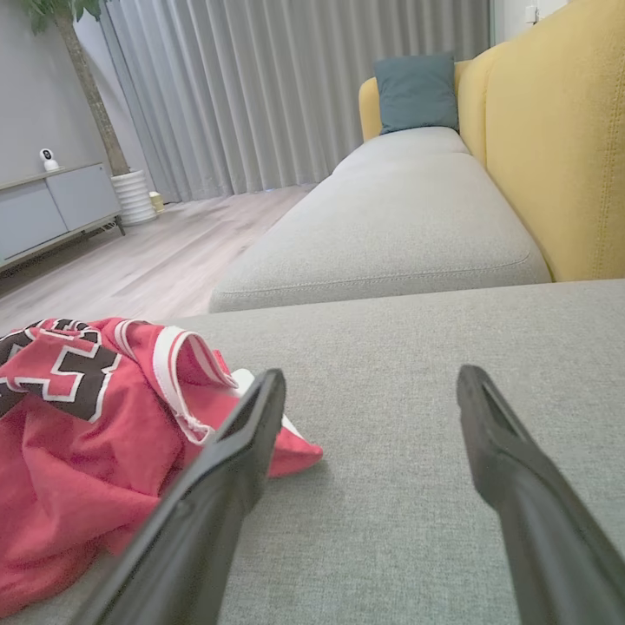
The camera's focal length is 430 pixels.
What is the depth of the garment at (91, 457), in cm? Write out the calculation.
True size ~ 14.9 cm
Edges: (78, 576), (108, 318)
Apparent size = sqrt((108 - 78)**2 + (576 - 318)**2) = 260 px
Distance from the camera = focal length * true size / apparent size = 430 * 14.9 / 260 = 24.6 cm
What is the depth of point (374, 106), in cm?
258.3
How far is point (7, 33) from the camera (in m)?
2.487
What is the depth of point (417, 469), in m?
0.241
